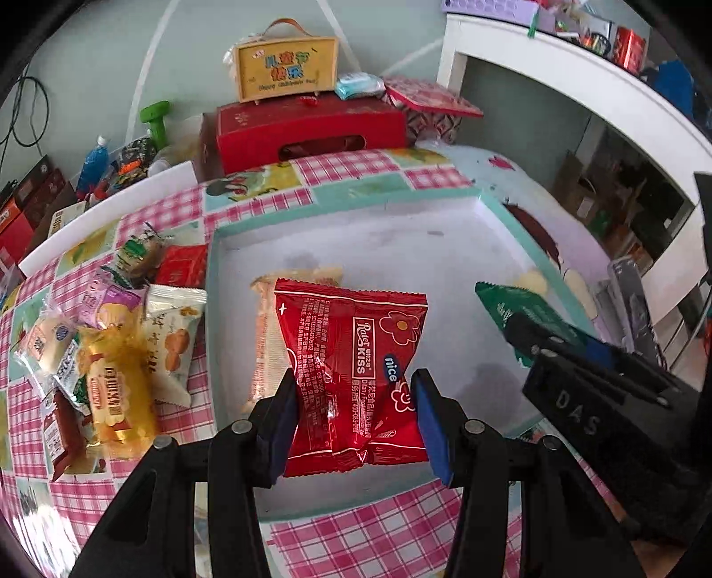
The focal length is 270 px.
**What is the distance between the camera and the spot at <338, 284>?**
The spot at <338, 284> has a depth from the camera of 7.6 inches.

**From where this photo was taken, how far away is the spot at <447, 529>?**
Relative to the camera, the spot at <447, 529> sits at a depth of 5.0 inches.

**From the spot at <447, 529>, how far is the spot at <338, 284>?**
The spot at <338, 284> lies at a distance from the spot at <447, 529> of about 7.4 inches.

**Which is further off, the spot at <147, 247> or the spot at <288, 80>?**
Measured from the camera, the farther of the spot at <147, 247> and the spot at <288, 80> is the spot at <288, 80>.

**Distance from the spot at <453, 420> to the spot at <288, 80>?**
A string stretched from the spot at <288, 80> to the spot at <453, 420> would measure 23.8 inches.

**please estimate depth for the spot at <453, 420>**
The spot at <453, 420> has a depth from the camera of 3.2 inches.

**Camera distance of the spot at <463, 431>?**
From where the picture was taken, the spot at <463, 431> is about 2.9 inches away.

